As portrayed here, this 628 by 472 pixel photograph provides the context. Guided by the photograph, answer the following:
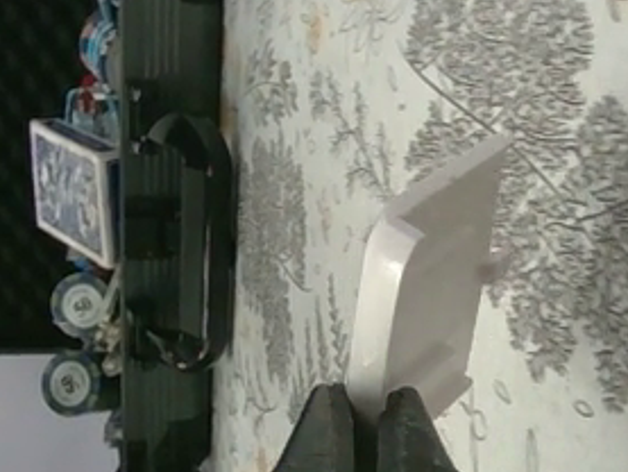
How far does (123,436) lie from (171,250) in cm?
12.0

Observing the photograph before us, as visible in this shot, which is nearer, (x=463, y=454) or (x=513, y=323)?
(x=513, y=323)

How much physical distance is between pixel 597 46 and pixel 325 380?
0.19m

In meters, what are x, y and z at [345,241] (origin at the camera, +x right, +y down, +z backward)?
(0.010, 0.002, -0.310)

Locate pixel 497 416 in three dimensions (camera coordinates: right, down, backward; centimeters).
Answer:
(3.8, 3.8, -20.2)

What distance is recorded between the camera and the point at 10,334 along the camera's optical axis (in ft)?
2.52

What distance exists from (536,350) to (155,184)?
0.36m

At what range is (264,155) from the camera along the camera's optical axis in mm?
427

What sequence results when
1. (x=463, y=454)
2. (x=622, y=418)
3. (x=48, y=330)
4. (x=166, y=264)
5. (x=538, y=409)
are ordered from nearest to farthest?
(x=622, y=418) < (x=538, y=409) < (x=463, y=454) < (x=166, y=264) < (x=48, y=330)

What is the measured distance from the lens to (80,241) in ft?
1.88

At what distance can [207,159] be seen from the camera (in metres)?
0.48

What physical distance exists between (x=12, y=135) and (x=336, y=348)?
0.47 metres

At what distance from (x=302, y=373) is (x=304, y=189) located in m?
0.07

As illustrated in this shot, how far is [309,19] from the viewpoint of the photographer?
0.35m

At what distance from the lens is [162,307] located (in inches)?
21.13

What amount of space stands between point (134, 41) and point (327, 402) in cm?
40.3

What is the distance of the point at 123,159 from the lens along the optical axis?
1.702 ft

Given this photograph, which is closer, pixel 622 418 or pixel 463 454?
pixel 622 418

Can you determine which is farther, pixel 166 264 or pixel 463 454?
pixel 166 264

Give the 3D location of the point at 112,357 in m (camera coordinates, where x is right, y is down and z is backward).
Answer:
(-0.118, 0.072, -0.583)

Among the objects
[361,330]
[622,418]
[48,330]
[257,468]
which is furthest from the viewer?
[48,330]

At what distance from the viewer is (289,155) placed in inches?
15.07

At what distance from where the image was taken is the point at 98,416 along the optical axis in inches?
33.69
